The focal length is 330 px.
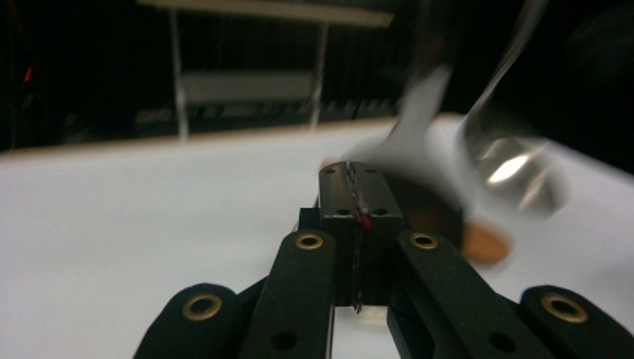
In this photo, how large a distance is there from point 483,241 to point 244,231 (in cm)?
22.2

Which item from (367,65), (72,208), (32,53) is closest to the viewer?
(72,208)

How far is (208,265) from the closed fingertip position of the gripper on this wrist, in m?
0.179

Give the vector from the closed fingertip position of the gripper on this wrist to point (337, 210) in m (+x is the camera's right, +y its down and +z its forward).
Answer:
(-0.004, 0.000, -0.029)

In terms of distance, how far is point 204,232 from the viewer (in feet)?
0.935

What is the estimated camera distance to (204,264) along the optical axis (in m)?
0.254

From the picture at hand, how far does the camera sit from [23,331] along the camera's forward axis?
7.64 inches

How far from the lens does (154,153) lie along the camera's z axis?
15.43 inches

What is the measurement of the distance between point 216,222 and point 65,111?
6.364ft

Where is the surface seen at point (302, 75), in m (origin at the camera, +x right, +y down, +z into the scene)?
(-0.081, -0.590, 1.836)

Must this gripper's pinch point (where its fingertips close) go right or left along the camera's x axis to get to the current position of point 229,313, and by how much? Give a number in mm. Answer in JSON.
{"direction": "left", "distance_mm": 24}

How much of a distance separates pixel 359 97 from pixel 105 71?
4.638 feet

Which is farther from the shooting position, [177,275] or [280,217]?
[280,217]

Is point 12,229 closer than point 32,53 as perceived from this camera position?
Yes

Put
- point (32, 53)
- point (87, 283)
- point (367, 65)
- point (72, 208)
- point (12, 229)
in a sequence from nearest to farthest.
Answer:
point (87, 283), point (12, 229), point (72, 208), point (32, 53), point (367, 65)

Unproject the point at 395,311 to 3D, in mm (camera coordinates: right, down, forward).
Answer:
(19, 31, 77)

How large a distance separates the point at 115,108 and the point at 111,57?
0.250m

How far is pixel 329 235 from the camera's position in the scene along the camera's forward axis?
8.1cm

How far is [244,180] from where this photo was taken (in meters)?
0.364

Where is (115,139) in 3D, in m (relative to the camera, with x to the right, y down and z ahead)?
(-1.029, -0.205, 1.651)

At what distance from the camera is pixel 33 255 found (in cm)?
24.3

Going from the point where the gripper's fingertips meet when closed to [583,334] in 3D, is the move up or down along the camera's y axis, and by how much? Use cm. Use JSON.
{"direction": "down", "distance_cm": 1.7}

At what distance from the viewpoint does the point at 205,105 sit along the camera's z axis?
67.67 inches

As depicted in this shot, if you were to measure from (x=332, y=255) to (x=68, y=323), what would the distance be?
21.8cm

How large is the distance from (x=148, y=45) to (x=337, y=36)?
3.227ft

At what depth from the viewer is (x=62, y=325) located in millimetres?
200

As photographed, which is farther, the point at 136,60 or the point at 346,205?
the point at 136,60
